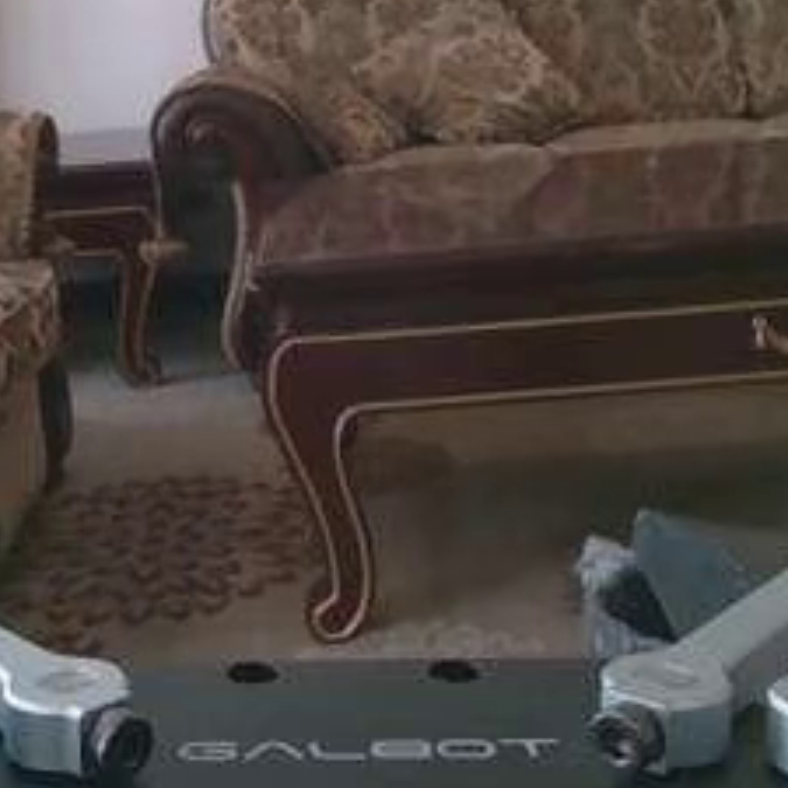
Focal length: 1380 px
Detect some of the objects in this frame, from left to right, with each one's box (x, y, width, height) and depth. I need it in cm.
- wooden side table: [42, 130, 140, 255]; 295.4 cm
- beige cushion: [270, 70, 140, 95]; 296.1 cm

